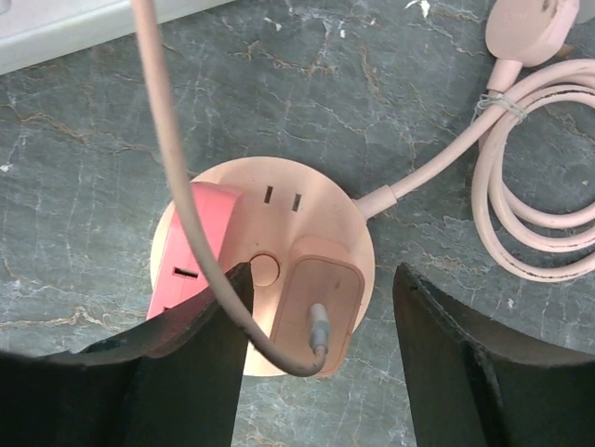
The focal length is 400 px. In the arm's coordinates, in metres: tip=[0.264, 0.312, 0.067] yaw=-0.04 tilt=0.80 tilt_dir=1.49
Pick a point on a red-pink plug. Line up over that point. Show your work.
Red-pink plug: at (179, 284)
Where the gripper would land: (322, 270)
Error right in the picture ~ -0.044 m
Error up in the picture ~ 0.002 m
Picture right, in the arm's axes = (cos(yaw), sin(yaw)) = (cos(-0.04), sin(-0.04)) = (0.999, -0.040)
Picture up, in the arm's axes = (-sin(yaw), cos(yaw)) = (0.040, 0.999)
Move = error right * picture right + error up * picture up = -0.044 * (0.999, -0.040) + 0.002 * (0.040, 0.999) = (-0.044, 0.004) m
Goal = tip + move = (0.264, 0.312) + (-0.044, 0.004) = (0.220, 0.316) m
Length of the move = sqrt((-0.044)**2 + 0.004**2) = 0.044 m
Lined up before the move (within 0.02 m)? 0.044 >= 0.02, so no
